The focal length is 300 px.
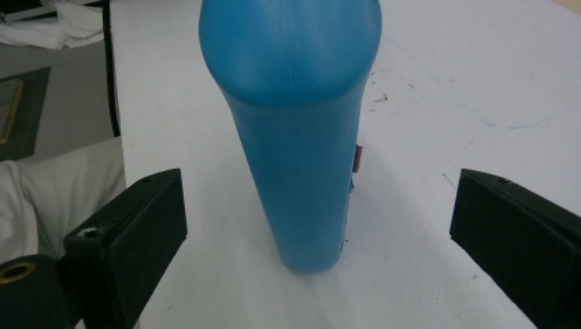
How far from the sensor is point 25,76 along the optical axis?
1473mm

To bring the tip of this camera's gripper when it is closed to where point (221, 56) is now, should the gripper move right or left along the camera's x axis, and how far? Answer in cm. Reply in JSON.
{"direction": "left", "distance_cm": 2.6}

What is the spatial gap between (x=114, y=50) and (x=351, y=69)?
0.400 metres

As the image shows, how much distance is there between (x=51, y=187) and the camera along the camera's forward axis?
400 mm

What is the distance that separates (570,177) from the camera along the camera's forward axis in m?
0.221

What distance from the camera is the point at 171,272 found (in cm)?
20.6

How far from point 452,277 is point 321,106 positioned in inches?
6.81

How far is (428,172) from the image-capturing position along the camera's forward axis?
234 millimetres

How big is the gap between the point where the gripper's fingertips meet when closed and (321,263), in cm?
8.2

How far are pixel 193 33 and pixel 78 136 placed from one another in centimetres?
112.9

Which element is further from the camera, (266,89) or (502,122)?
(502,122)

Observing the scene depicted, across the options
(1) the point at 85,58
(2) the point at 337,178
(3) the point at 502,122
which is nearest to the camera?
(2) the point at 337,178

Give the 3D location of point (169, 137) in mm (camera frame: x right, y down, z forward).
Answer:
(-113, -25, 278)

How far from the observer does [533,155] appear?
23.5 centimetres

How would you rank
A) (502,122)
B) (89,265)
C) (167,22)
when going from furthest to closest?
1. (167,22)
2. (502,122)
3. (89,265)

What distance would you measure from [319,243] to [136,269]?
0.098 meters

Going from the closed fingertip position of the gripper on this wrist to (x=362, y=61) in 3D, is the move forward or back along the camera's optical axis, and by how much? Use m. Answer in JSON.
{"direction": "back", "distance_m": 0.039}

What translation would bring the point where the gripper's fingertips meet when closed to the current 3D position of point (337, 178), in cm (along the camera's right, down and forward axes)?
(0.9, -0.1, -0.3)

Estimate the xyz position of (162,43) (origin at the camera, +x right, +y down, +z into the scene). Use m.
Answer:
(-0.158, -0.150, 0.367)

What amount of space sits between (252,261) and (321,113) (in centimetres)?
15.5

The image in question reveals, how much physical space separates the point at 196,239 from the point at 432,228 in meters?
0.169

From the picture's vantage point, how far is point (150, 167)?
260mm

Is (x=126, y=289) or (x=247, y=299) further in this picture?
(x=247, y=299)

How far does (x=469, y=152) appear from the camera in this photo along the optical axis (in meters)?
0.241

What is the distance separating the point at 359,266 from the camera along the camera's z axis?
198 mm

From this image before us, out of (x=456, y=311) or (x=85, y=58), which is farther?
(x=85, y=58)

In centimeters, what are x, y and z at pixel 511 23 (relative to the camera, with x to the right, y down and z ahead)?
(24.9, -15.7, 33.2)
